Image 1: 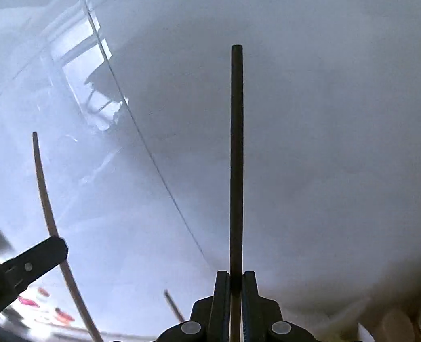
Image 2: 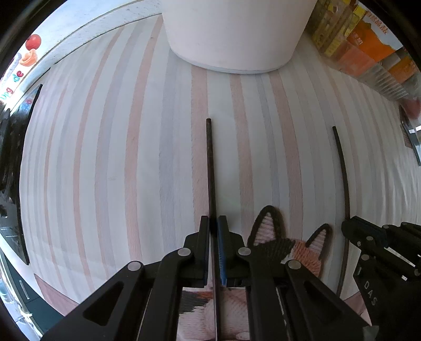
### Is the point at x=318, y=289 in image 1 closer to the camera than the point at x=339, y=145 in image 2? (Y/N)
N

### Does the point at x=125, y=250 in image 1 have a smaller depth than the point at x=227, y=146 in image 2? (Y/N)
N

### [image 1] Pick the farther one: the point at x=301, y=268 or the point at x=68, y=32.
The point at x=301, y=268

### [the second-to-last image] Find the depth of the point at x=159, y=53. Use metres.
0.192 meters

